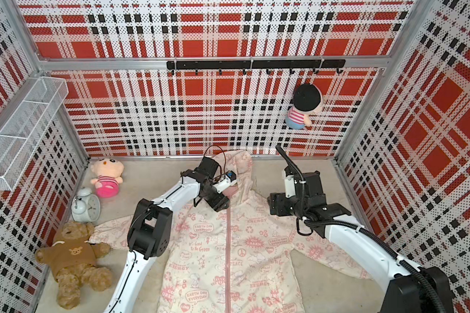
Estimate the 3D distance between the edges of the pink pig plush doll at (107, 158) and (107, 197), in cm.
16.4
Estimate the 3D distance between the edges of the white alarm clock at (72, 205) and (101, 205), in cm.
13.0
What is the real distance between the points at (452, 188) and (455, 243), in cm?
14.5
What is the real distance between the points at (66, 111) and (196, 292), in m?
0.850
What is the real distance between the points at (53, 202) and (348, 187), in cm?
122.0
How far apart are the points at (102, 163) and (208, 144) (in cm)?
47.7
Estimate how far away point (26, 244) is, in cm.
87.3
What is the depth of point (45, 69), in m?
0.920
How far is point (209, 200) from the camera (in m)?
0.975
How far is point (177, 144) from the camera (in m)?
1.250
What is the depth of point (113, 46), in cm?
88.5
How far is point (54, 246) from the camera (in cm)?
87.3
